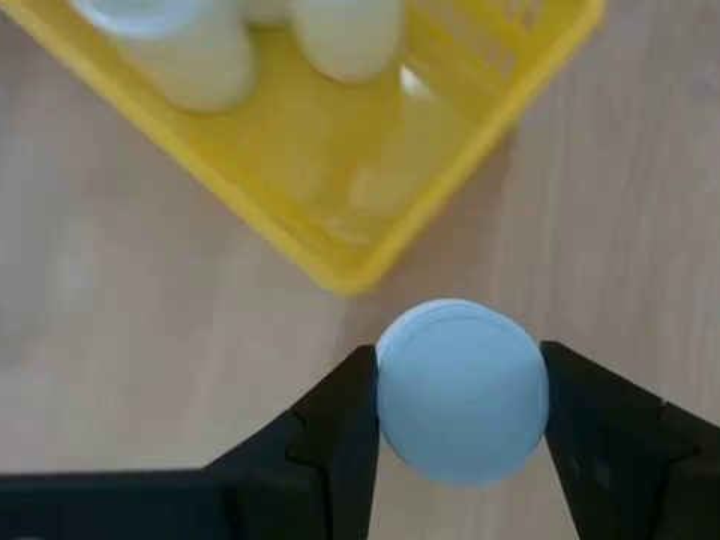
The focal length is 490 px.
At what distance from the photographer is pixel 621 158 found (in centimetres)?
18.1

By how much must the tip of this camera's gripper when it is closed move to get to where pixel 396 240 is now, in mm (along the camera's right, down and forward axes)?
(-11, -28, 19)

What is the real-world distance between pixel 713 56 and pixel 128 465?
277 mm

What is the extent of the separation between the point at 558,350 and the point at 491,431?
22 millimetres

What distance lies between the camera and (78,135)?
0.649 feet

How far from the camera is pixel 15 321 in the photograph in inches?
7.43

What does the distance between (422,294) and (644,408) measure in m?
0.113

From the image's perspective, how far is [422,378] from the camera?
93mm

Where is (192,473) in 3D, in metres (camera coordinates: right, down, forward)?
(-0.012, 0.015, 0.037)

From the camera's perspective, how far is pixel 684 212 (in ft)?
0.582

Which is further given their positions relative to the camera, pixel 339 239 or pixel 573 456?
pixel 339 239

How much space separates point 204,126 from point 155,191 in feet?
0.102

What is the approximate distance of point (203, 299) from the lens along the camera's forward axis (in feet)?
0.606

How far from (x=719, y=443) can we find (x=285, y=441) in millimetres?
56

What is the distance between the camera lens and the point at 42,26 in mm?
134

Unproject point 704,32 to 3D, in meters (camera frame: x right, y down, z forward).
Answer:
(0.144, -0.100, 0.188)

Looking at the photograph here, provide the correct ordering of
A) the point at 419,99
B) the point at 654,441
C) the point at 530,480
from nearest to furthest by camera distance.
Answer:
the point at 654,441 → the point at 530,480 → the point at 419,99

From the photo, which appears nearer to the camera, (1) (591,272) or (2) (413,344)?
(2) (413,344)

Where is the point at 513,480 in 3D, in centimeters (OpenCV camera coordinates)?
(5.5, 7.5, 16.7)

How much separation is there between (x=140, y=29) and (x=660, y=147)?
0.612ft

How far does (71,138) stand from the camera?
0.649 feet

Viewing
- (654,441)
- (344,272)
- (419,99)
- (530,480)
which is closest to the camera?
(654,441)

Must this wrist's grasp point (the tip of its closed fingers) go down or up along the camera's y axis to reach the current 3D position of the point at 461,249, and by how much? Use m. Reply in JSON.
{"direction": "up", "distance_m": 0.028}

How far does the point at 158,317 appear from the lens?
7.28 inches

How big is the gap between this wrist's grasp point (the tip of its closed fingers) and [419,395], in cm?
1.9

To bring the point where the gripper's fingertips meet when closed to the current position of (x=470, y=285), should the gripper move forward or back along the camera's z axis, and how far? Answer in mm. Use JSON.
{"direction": "forward", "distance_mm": 70}

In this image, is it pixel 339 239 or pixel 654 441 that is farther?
pixel 339 239
